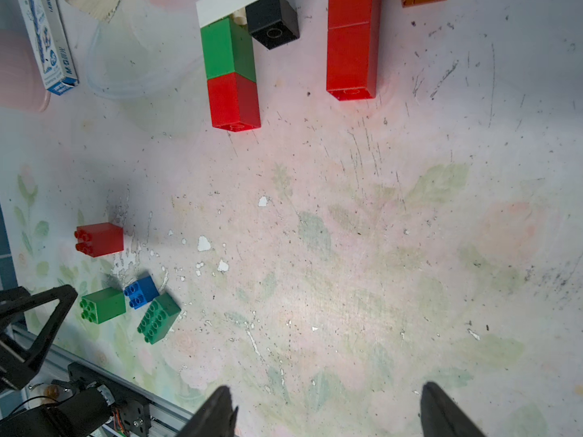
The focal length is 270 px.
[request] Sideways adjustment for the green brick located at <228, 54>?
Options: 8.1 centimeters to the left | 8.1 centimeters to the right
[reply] 8.1 centimeters to the left
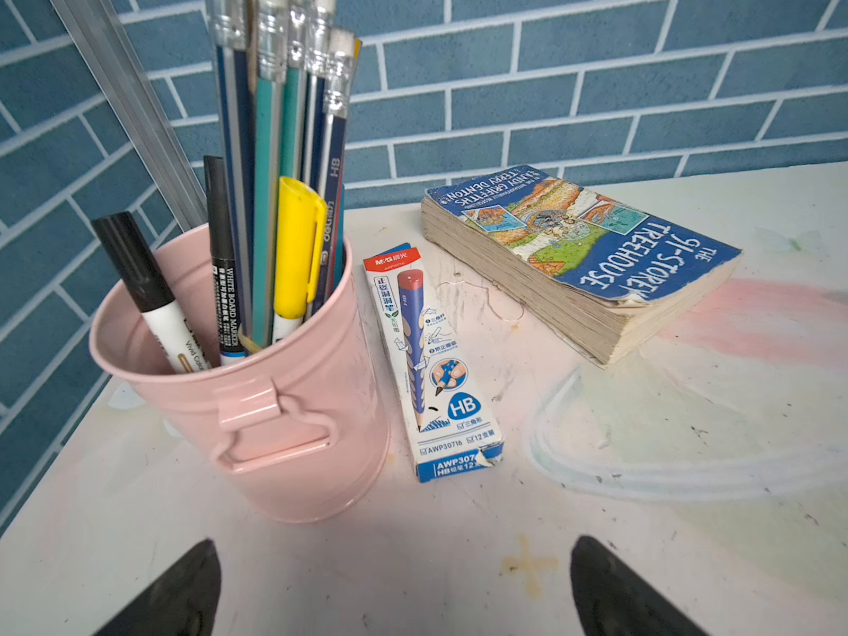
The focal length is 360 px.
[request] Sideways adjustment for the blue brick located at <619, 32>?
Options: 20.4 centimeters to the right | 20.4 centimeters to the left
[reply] 20.4 centimeters to the right
